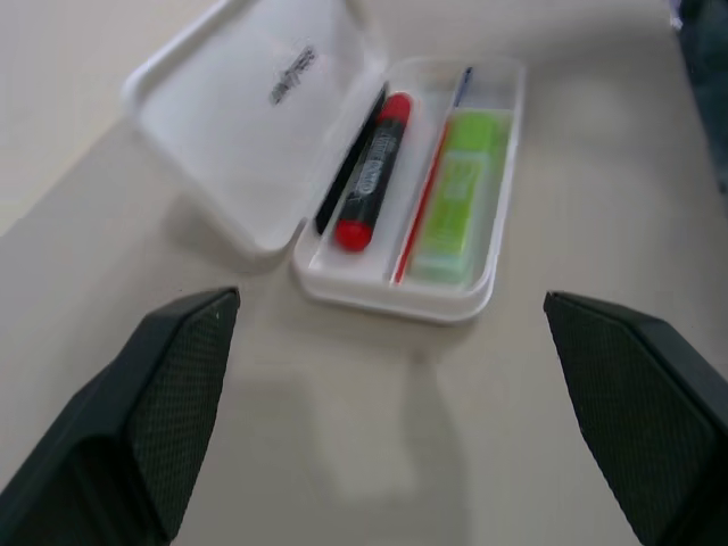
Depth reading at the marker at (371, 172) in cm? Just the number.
22.7

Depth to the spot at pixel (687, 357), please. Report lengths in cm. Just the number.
6.6

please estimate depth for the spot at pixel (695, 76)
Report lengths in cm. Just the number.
26.0

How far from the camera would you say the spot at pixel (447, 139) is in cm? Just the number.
23.9

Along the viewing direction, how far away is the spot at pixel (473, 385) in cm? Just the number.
16.7

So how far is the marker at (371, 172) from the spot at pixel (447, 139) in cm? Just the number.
4.7

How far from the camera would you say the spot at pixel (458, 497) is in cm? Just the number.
14.4

